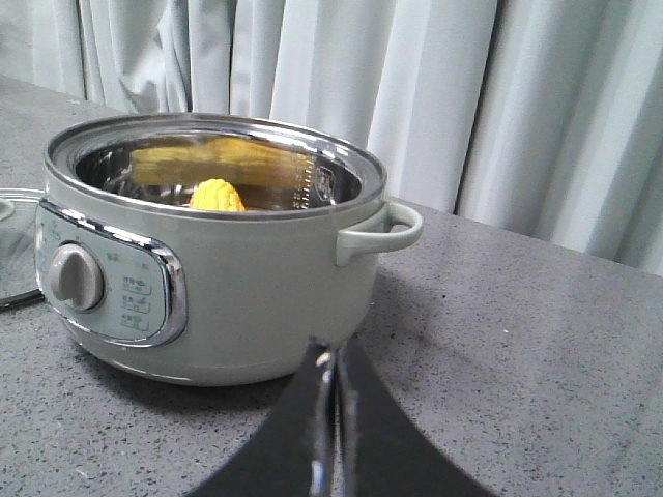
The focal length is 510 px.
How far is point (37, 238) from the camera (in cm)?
32.0
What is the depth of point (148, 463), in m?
0.285
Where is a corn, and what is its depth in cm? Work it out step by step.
Position in the image: (214, 194)
Edge pixels: (193, 195), (238, 195)
Apparent size = 238 − 193 = 45 px
Physical size ≈ 3.9 cm
Depth = focal length × physical size / apparent size = 510 × 3.9 / 45 = 44.2 cm
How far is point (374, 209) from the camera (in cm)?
34.0
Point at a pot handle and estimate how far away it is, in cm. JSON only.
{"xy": [365, 237], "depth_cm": 30.5}
